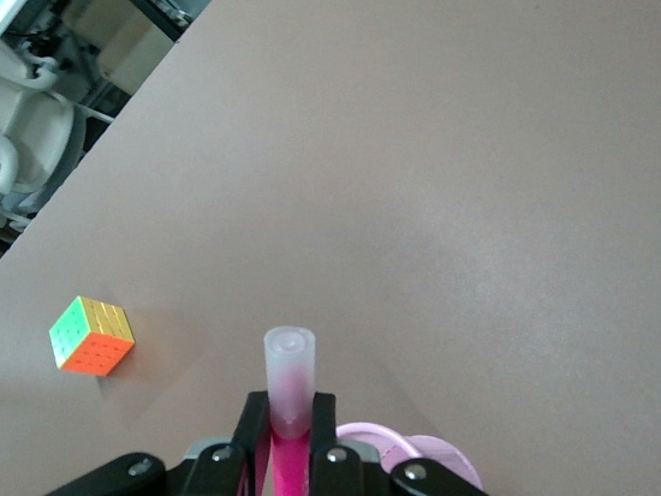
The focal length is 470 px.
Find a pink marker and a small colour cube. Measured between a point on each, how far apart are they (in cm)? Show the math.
Pink marker: pixel (290, 346), depth ≈ 14.1 cm
Small colour cube: pixel (90, 336), depth ≈ 49.8 cm
Difference in the image plane ≈ 24.3 cm
Depth difference = 49.8 - 14.1 = 35.7 cm
Distance = sqrt(difference in the image plane^2 + depth difference^2) = sqrt(24.3^2 + 35.7^2) = 43.2 cm
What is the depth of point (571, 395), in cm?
29.3
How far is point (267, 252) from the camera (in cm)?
47.4
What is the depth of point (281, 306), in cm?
44.1
